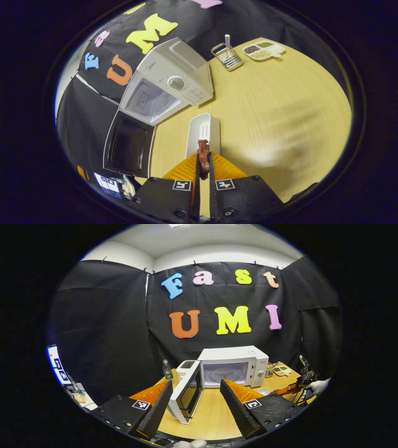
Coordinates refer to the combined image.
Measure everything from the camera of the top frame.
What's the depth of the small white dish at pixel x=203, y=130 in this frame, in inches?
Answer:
10.5 in from the camera.
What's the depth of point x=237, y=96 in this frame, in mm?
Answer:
About 274 mm from the camera.
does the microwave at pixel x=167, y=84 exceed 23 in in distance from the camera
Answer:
No.
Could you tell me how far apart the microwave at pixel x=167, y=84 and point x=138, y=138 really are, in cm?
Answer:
roughly 37.3 cm
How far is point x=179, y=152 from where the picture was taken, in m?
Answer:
I'd say 0.316 m.
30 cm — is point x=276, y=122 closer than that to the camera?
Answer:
Yes.
